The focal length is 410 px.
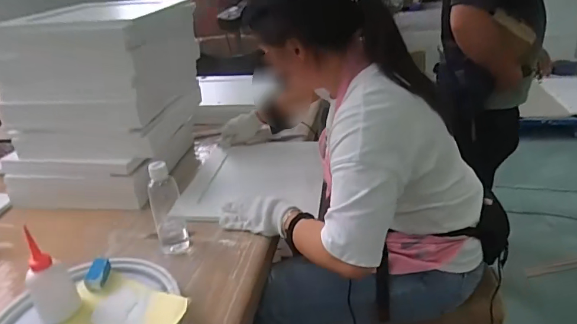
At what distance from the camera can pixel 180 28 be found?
1.090m

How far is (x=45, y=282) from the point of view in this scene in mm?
643

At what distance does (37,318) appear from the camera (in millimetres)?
663

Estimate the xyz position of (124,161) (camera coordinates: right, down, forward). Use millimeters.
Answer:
(-374, -2, 943)

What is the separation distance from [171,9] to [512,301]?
1827 mm

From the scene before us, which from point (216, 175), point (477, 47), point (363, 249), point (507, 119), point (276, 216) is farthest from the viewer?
point (507, 119)

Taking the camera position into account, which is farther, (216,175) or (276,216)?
(216,175)

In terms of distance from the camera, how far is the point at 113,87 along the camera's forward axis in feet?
2.931

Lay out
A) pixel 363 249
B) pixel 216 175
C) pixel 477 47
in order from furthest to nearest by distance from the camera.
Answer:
pixel 477 47 > pixel 216 175 > pixel 363 249

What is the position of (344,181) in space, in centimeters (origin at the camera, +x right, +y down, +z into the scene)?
(9.3, 3.2, 68.0)

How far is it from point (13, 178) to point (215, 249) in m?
0.569

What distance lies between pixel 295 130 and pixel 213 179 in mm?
366

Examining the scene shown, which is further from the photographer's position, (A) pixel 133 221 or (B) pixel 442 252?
(A) pixel 133 221

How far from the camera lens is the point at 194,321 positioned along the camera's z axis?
64.6cm

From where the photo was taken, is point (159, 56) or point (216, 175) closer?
point (159, 56)

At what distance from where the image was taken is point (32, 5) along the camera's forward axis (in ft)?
6.003

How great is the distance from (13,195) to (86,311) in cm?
50.3

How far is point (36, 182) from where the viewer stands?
1.005 metres

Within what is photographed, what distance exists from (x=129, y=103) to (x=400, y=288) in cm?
68.9

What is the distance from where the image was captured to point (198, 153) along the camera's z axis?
1.317 m

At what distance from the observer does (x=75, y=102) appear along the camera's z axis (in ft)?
3.009

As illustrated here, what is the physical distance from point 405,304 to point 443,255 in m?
0.126

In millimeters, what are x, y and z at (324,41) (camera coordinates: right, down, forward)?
(65, -219, 752)
